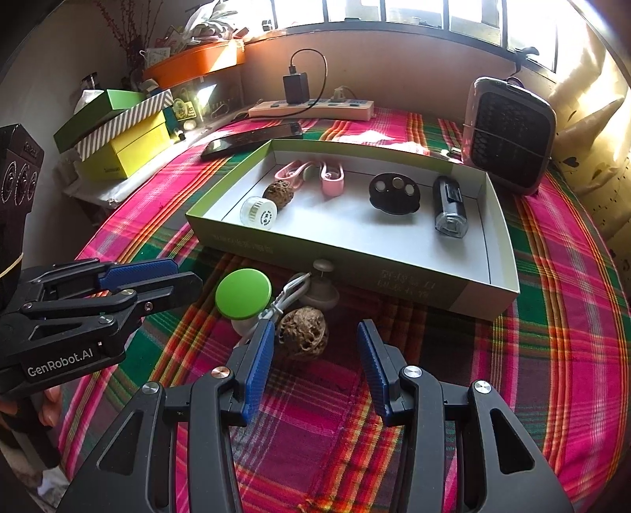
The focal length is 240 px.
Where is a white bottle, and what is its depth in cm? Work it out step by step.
Pixel: (258, 213)
Endpoints: (240, 208), (276, 216)
Span in pixels = sqrt((276 - 240)^2 + (216 - 208)^2) = 37 px
Physical span: about 3.0 cm
Depth = focal length * physical span / span in pixels = 240 * 3.0 / 37 = 19.5 cm
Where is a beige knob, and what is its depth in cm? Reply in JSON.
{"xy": [322, 294], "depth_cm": 14.0}
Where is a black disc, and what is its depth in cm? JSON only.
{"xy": [394, 193], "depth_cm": 19.4}
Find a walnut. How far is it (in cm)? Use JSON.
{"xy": [278, 193], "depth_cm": 20.0}
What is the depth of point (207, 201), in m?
0.190
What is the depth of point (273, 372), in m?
0.129
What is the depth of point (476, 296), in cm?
11.8
